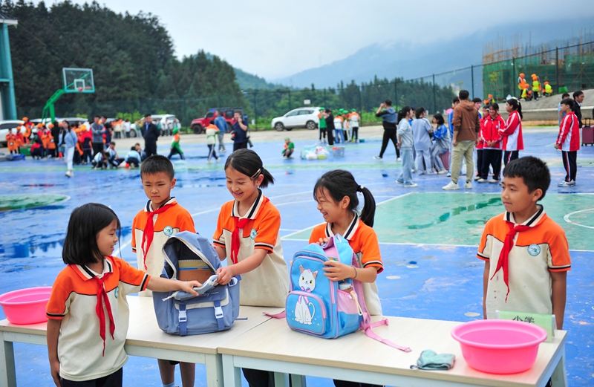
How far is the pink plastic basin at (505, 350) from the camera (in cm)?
239.1
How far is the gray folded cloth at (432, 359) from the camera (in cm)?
244.5
